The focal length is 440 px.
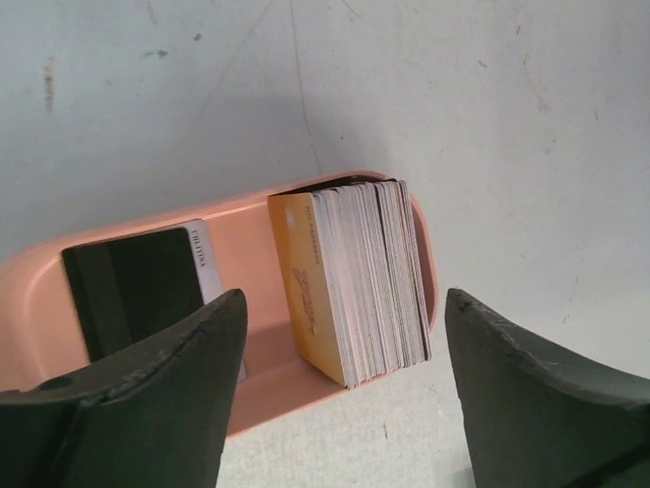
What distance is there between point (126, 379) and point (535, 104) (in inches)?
11.41

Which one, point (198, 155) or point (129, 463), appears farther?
point (198, 155)

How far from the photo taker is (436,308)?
25.6 centimetres

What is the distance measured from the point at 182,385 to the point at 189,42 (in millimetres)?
172

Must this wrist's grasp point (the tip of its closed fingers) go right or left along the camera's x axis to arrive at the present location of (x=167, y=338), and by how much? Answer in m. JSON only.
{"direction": "left", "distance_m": 0.043}

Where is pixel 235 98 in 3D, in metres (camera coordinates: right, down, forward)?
(-0.044, -0.072, 0.217)

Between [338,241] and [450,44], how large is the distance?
15.3 cm

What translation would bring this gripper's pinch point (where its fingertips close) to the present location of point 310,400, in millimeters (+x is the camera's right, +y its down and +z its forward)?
(-14, 54, 53)

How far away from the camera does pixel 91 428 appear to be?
6.2cm

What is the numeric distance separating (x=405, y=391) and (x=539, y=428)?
203 mm

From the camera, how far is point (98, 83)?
19.8 centimetres

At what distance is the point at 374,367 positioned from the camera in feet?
0.632

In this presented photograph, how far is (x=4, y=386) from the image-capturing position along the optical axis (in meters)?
0.191

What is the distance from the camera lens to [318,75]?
0.753 feet

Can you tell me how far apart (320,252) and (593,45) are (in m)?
0.259

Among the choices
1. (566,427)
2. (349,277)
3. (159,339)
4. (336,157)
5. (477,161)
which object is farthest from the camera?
(477,161)

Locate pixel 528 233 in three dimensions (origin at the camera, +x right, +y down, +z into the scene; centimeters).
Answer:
(13.8, -0.7, 28.7)

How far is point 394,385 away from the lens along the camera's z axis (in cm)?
26.4

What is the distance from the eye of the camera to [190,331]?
105 mm

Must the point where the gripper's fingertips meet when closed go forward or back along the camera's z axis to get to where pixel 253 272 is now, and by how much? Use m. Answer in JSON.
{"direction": "forward", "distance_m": 0.077}

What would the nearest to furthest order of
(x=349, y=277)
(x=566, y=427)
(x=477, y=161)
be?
(x=566, y=427) → (x=349, y=277) → (x=477, y=161)

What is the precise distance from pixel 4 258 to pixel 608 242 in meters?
0.370

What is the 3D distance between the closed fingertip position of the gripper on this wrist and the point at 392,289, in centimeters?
4.9

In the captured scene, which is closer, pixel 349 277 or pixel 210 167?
pixel 349 277

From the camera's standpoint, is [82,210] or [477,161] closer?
[82,210]

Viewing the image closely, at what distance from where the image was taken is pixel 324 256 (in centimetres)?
18.2

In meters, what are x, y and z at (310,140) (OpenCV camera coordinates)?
(-0.008, -0.054, 0.232)
